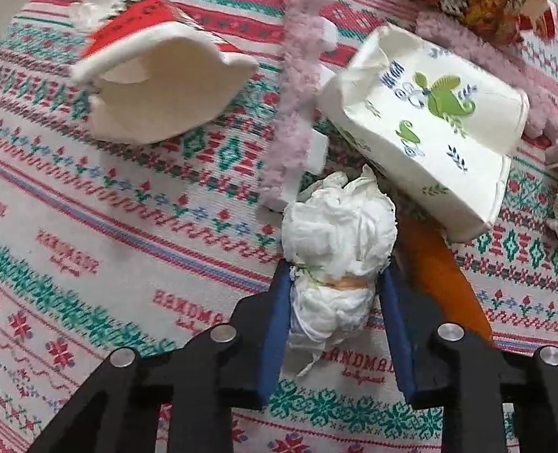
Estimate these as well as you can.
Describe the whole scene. A pale cloth with rows of small flowers in pink, purple and green covers the surface. A crumpled white wad sits between two dark gripper fingers, and around it are a crushed red-and-white cup, a white cup with a green leaf design, fuzzy pink strips and an orange-brown item.
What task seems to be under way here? The gripper seems to be picking up a crumpled white wad from among some litter.
How far is the spot at pixel column 136, row 262 from where the picture was taken? 136 mm
how far away is the crushed leaf-print paper cup seen at column 427, row 130 from the camera in this shot 117 mm
So is the crushed red-and-white cup seen at column 151, row 69 further from the camera than 200 mm, would you say? Yes or no? no
Compared with the patterned cloth seen at column 96, row 235, is the crumpled white tissue wad seen at column 339, row 240 farther from the camera? Yes or no? no
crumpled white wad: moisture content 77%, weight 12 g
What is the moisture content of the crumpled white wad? 77%
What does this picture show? A dark two-fingered gripper is positioned around a crumpled white wad, with crushed cups and other litter lying on a floral patterned cloth.
